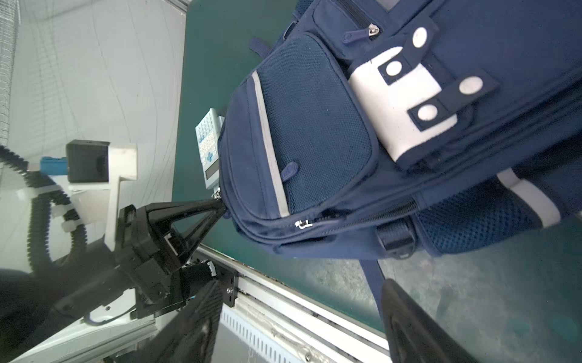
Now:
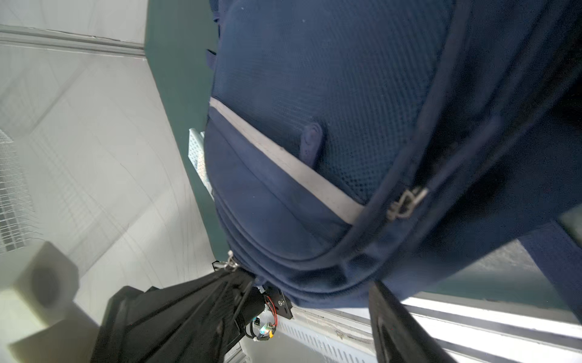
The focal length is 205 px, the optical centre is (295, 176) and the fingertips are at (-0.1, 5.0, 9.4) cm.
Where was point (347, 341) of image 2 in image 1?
[278, 340]
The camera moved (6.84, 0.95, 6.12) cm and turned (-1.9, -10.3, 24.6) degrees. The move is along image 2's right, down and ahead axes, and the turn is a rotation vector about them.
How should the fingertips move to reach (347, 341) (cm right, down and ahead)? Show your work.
Same point in image 1: (278, 340)
Lens distortion: small, but non-square pixels can throw off triangulation
Estimated depth ≈ 29.0 cm
Right of the camera ≈ 7.3 cm
Down from the camera ≈ 22.0 cm
From the fingertips = (right, down, depth) - fingertips = (7.3, 22.0, 29.0) - (-0.1, 5.0, 9.4) = (7.4, 17.0, 19.6) cm
Between the fingers? no
